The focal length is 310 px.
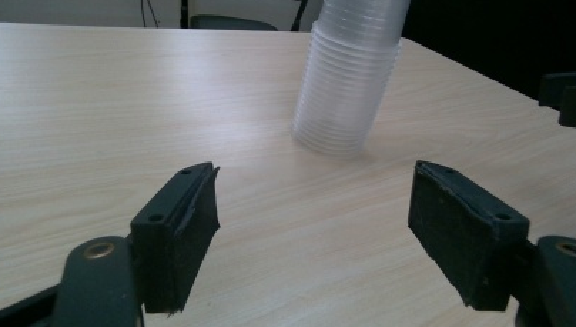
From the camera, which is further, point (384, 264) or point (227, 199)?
point (227, 199)

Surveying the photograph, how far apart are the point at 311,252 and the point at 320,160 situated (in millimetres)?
97

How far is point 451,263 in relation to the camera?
81 mm

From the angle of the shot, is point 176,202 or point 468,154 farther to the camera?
point 468,154

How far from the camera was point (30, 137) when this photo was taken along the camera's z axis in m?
0.227

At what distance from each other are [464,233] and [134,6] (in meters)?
1.596

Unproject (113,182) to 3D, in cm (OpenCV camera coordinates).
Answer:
(-11.9, 1.3, 20.8)

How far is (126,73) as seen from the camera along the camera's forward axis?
0.331 m

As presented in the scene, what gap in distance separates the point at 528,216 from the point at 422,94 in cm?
22.2

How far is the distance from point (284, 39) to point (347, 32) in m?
0.337

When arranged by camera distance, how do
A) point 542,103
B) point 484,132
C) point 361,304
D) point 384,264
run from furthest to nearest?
point 484,132
point 542,103
point 384,264
point 361,304

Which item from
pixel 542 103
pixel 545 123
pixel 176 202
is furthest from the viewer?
pixel 545 123

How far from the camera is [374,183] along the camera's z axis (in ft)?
0.843

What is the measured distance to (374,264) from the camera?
0.632ft

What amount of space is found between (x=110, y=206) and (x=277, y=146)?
0.137 meters

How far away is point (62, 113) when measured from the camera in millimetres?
256

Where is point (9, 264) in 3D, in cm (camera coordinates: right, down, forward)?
(-14.0, 5.1, 15.3)

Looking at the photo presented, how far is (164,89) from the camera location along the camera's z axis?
0.320 metres

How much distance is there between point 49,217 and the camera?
0.583ft

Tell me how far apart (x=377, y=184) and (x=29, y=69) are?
354mm

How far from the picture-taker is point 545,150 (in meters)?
0.362

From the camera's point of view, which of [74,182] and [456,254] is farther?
[74,182]

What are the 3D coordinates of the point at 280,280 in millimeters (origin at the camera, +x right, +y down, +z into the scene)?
(-4, 65, 173)
